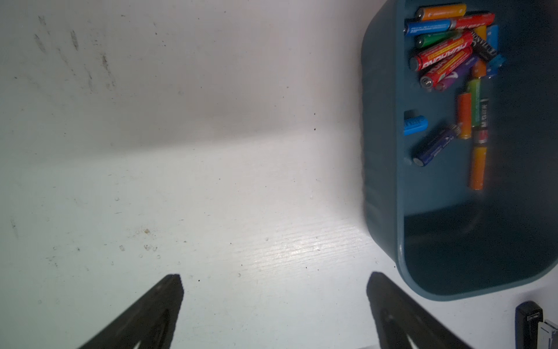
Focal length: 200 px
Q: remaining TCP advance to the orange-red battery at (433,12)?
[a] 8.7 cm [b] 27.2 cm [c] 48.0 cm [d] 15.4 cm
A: [d]
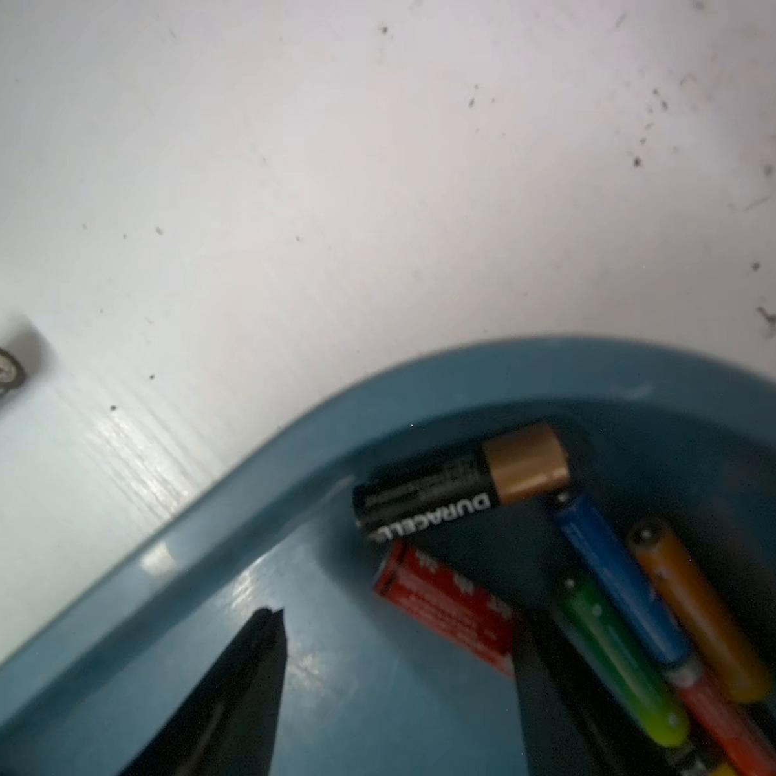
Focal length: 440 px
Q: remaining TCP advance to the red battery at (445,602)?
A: 0.8 cm
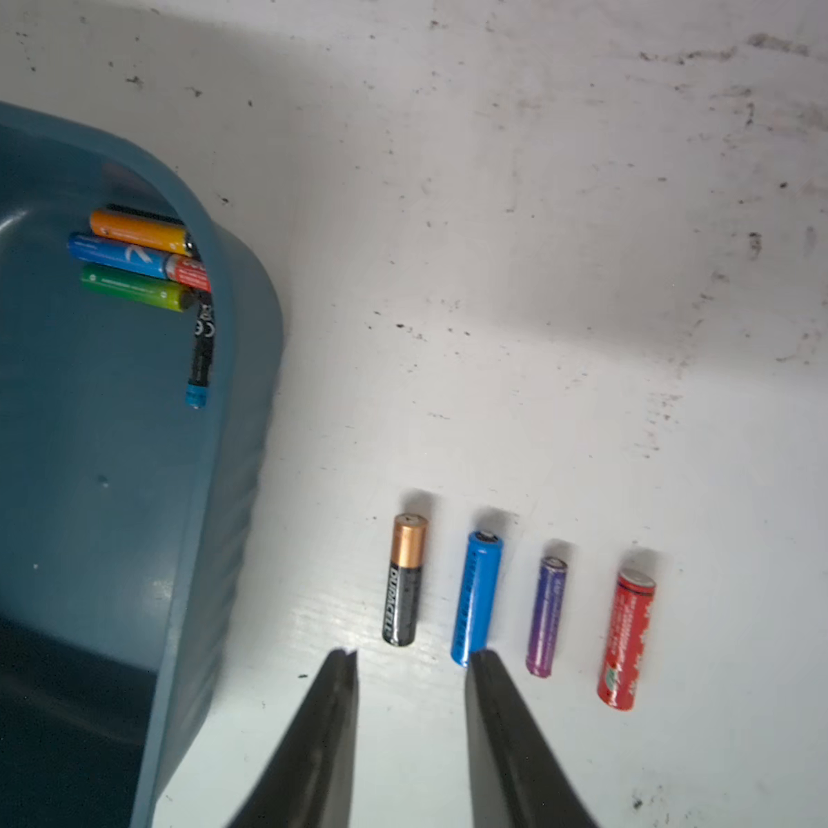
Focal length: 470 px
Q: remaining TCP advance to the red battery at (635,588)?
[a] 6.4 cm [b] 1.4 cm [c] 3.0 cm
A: [a]
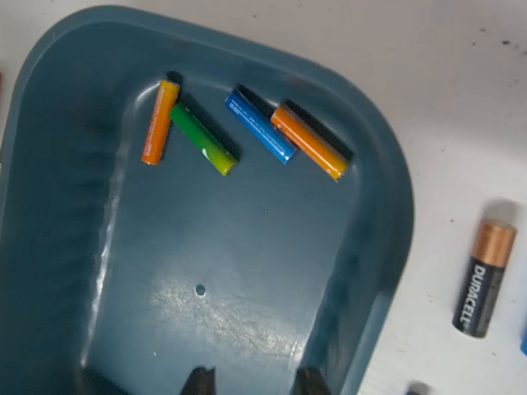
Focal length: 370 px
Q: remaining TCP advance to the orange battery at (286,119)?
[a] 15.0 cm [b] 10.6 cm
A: [b]
